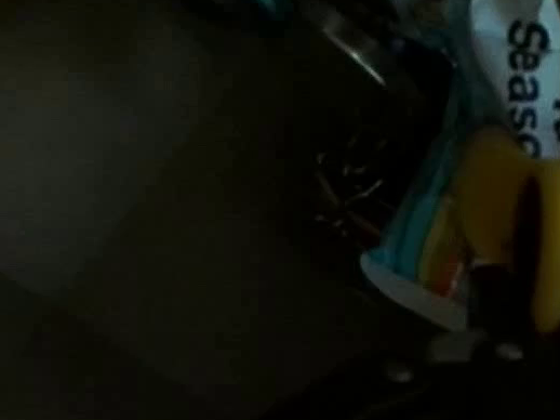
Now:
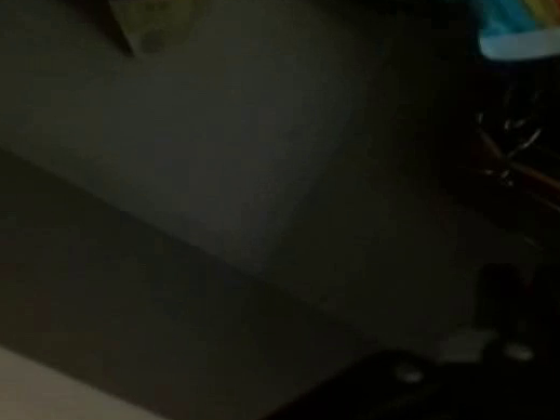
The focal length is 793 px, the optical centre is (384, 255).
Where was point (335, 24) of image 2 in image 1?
[180, 36]
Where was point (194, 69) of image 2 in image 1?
[5, 58]
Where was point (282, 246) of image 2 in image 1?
[86, 271]
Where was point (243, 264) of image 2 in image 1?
[36, 287]
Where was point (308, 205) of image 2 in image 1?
[123, 229]
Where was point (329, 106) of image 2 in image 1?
[162, 124]
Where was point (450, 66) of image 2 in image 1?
[302, 101]
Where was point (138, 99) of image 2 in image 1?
out of view
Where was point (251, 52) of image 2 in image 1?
[78, 50]
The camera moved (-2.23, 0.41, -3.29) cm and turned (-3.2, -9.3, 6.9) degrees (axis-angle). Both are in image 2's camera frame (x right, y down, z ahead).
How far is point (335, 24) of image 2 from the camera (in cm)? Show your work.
Same point in image 1: (180, 36)
Lens distortion: small
Without the rotation = (180, 36) rotated by (3.2, 9.3, -6.9) degrees = (284, 13)
Parallax in x = 284 − 335 = -51 px
Pixels from centre = 284 − 384 = -100 px
Depth = (focal length × move right − pixels from centre × move ahead) ÷ parallax = (793 × (-2.23) − (-100) × (-3.29)) ÷ (-51) = (-1768.39 − 329) ÷ (-51) = -2097.39 ÷ (-51) = 41.1 cm
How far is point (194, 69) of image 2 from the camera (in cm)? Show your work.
Same point in image 1: (5, 58)
Lens distortion: small
Without the rotation = (5, 58) rotated by (3.2, 9.3, -6.9) degrees = (127, 62)
Parallax in x = 127 − 194 = -67 px
Pixels from centre = 127 − 384 = -257 px
Depth = (focal length × move right − pixels from centre × move ahead) ÷ parallax = (793 × (-2.23) − (-257) × (-3.29)) ÷ (-67) = (-1768.39 − 845.53) ÷ (-67) = -2613.92 ÷ (-67) = 39.0 cm
